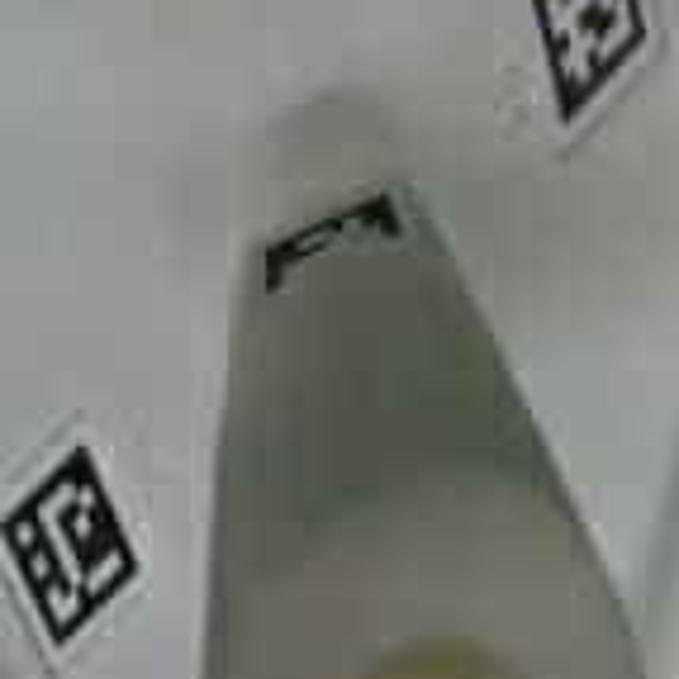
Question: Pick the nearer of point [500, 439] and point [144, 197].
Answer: point [500, 439]

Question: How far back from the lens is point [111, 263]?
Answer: about 0.150m

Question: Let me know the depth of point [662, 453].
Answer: about 0.170m

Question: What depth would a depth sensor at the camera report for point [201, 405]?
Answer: about 0.157m

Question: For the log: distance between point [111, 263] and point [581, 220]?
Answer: about 0.096m

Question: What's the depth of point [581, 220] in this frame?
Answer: about 0.158m

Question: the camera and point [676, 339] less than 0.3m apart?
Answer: yes

